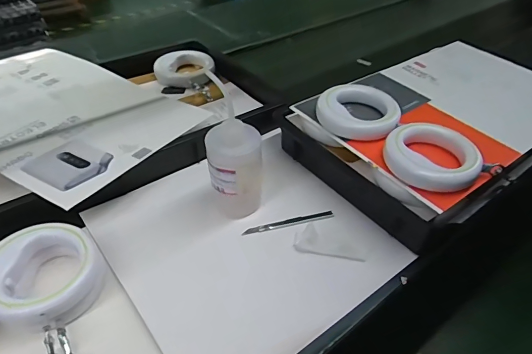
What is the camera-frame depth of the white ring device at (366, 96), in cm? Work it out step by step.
Opposite edges: (316, 106), (401, 117)
Physical size across the line of sight: about 13.8 cm
Size in the image = sqrt((401 - 316)^2 + (117 - 106)^2) = 86 px
Focal length: about 370 px
Depth = focal length * physical size / size in the image = 370 * 13.8 / 86 = 59.4 cm
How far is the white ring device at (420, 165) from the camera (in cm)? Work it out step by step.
Opposite edges: (384, 144), (481, 171)
Physical size across the line of sight: about 14.3 cm
Size in the image = sqrt((481 - 384)^2 + (171 - 144)^2) = 101 px
Depth = focal length * physical size / size in the image = 370 * 14.3 / 101 = 52.4 cm
